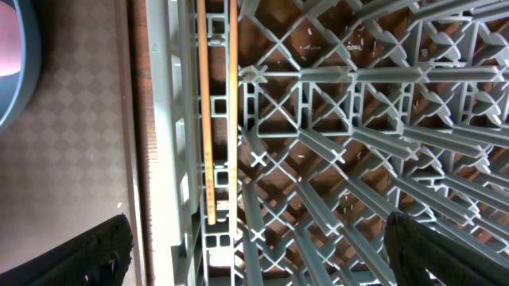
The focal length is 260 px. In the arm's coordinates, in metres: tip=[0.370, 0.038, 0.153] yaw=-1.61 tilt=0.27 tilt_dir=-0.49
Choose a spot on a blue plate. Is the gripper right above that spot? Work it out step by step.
Blue plate: pixel (18, 83)
Where the gripper would land: (234, 154)
Error right in the image: about -0.148 m
Error up in the image: about 0.058 m
Image right, in the arm's axes = (cos(yaw), sin(yaw)) = (cos(-1.61), sin(-1.61)) = (-0.039, -0.999)
Image up, in the arm's axes = (-sin(yaw), cos(yaw)) = (0.999, -0.039)
Move = error right * image right + error up * image up = -0.148 * (-0.039, -0.999) + 0.058 * (0.999, -0.039) = (0.064, 0.146) m
New position = tip + move = (0.370, 0.038) + (0.064, 0.146) = (0.434, 0.184) m
Distance to move = sqrt(0.064^2 + 0.146^2) = 0.159 m
Lined up (within 0.02 m)? 0.159 >= 0.02, so no
